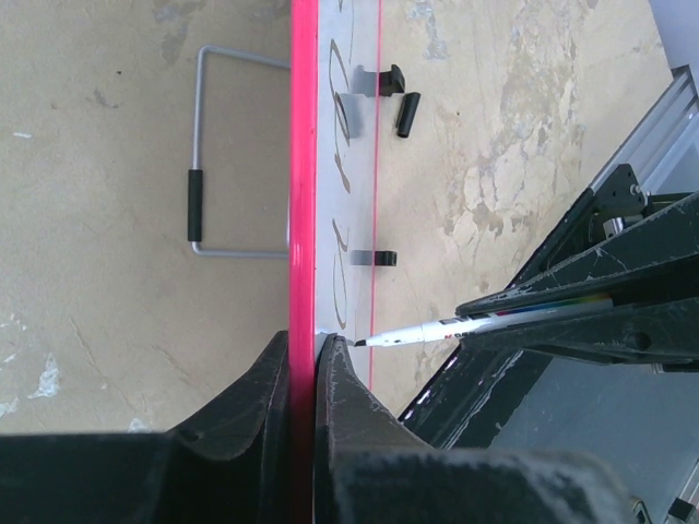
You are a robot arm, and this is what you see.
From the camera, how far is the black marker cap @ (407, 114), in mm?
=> 429 millimeters
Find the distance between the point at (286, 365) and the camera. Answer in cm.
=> 11.1 centimeters
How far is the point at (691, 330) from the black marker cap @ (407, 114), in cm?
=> 31.2 centimeters
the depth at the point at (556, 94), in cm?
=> 54.4 centimeters
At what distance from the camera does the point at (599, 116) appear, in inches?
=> 23.1 inches
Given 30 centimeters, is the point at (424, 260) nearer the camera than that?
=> no
